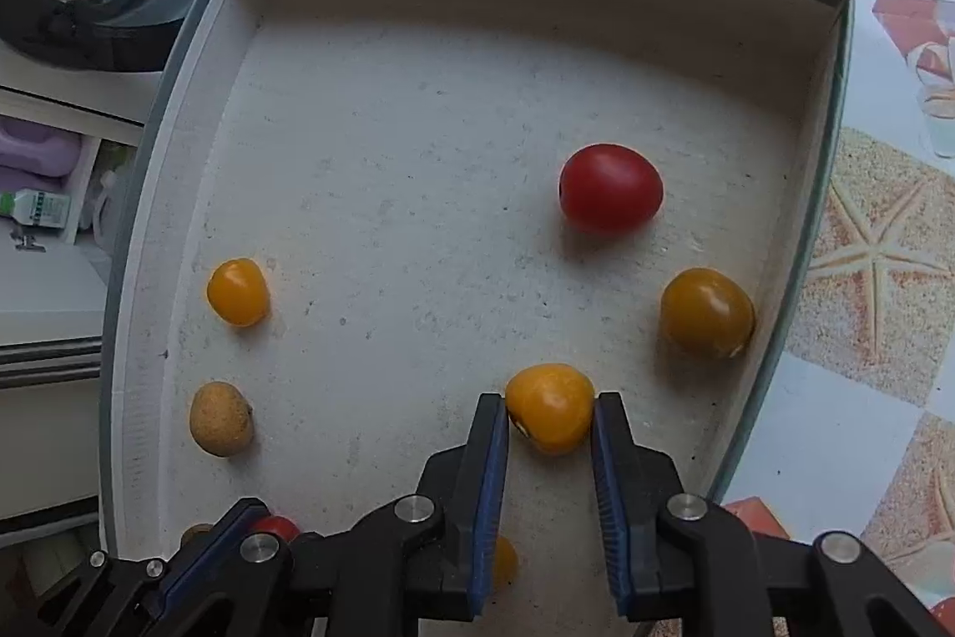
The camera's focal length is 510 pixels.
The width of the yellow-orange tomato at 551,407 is 20 mm.
